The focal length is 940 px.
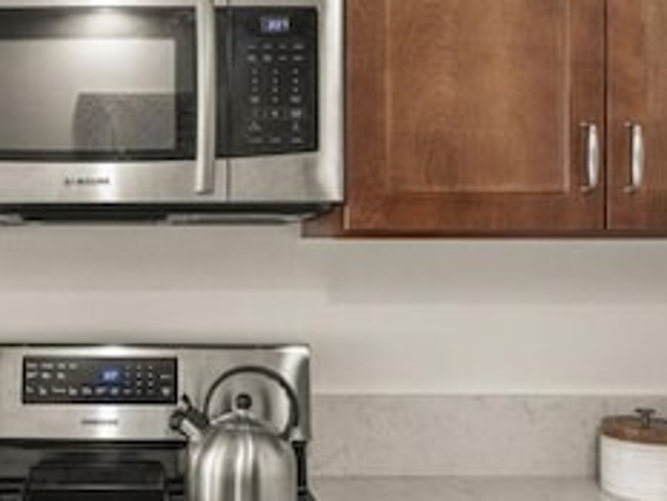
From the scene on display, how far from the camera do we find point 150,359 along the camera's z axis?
1758 millimetres

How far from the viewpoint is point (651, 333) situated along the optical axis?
6.76 ft

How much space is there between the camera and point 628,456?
6.06 feet

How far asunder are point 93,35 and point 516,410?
1.11 meters

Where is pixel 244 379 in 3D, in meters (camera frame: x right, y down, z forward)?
(-0.17, 0.24, 1.79)

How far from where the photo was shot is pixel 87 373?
5.68 ft

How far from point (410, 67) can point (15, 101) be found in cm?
64

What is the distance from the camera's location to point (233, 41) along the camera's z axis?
59.0 inches

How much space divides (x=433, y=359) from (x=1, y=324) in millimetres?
872

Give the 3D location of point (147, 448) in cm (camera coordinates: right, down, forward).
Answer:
(-35, 37, 175)

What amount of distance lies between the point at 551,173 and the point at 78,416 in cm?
93

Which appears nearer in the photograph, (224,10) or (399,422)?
(224,10)

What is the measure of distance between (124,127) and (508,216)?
2.10 ft

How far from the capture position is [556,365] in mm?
2025

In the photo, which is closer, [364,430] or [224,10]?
[224,10]

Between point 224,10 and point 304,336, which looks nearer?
point 224,10

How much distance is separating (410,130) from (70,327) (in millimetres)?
769

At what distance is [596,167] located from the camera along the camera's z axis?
5.39ft

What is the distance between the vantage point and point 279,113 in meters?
1.52

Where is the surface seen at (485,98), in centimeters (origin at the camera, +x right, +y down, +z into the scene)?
(23, -25, 161)

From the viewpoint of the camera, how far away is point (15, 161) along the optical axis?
4.68 ft
